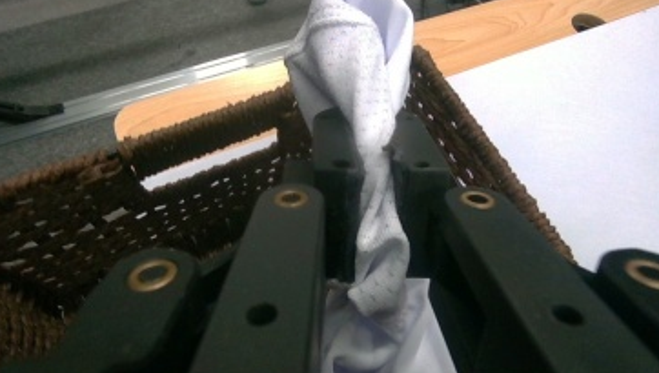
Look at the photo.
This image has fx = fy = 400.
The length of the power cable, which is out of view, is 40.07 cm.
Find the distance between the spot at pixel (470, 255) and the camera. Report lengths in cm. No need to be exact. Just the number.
7
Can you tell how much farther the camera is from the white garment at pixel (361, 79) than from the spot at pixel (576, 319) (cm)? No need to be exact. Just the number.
5
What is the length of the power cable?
40.07 cm
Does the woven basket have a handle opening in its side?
Yes, it does
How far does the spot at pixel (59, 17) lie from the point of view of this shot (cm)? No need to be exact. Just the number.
126
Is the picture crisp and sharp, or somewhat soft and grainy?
Somewhat soft and grainy
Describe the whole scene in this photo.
A dark gripper with brass-coloured pivots holds a bunched, pale cloth above a brown woven basket. The basket sits by a light wood-toned surface with a large white area to the right. A grey floor is visible in the background at the top left.
